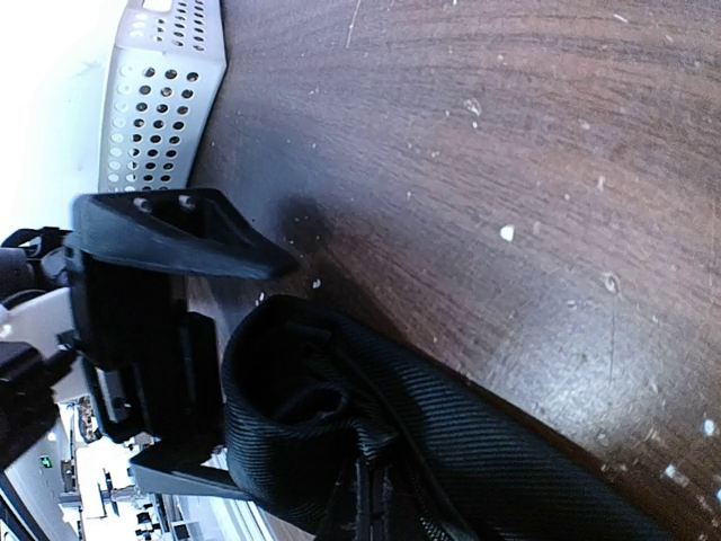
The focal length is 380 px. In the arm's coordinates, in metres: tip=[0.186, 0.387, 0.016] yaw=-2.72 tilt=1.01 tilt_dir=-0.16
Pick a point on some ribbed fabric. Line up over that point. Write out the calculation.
Ribbed fabric: at (323, 393)
Going straight down, the gripper lands at: (372, 473)
Offset right in the picture: about -0.004 m
Offset up in the picture: about 0.024 m
Picture right, in the arm's axes = (cos(yaw), sin(yaw)) = (cos(-2.72), sin(-2.72)) = (-0.912, -0.409)
Picture up, in the arm's axes = (-sin(yaw), cos(yaw)) = (0.409, -0.912)
Move = offset right * picture right + offset up * picture up = -0.004 * (-0.912, -0.409) + 0.024 * (0.409, -0.912) = (0.013, -0.020) m
Target = tip + move = (0.186, 0.387) + (0.013, -0.020) = (0.199, 0.367) m
Length of the move = sqrt(0.013^2 + (-0.020)^2) = 0.024 m
Already lined up (within 0.02 m)? 0.024 >= 0.02, so no
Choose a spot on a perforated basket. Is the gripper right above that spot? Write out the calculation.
Perforated basket: at (166, 70)
Going straight down, the gripper lands at: (372, 473)
Offset right in the picture: about -0.157 m
Offset up in the picture: about 0.195 m
Picture right, in the arm's axes = (cos(yaw), sin(yaw)) = (cos(-2.72), sin(-2.72)) = (-0.912, -0.409)
Picture up, in the arm's axes = (-sin(yaw), cos(yaw)) = (0.409, -0.912)
Move = offset right * picture right + offset up * picture up = -0.157 * (-0.912, -0.409) + 0.195 * (0.409, -0.912) = (0.223, -0.114) m
Target = tip + move = (0.186, 0.387) + (0.223, -0.114) = (0.409, 0.273) m
Length of the move = sqrt(0.223^2 + (-0.114)^2) = 0.250 m
Lined up (within 0.02 m)? 0.250 >= 0.02, so no
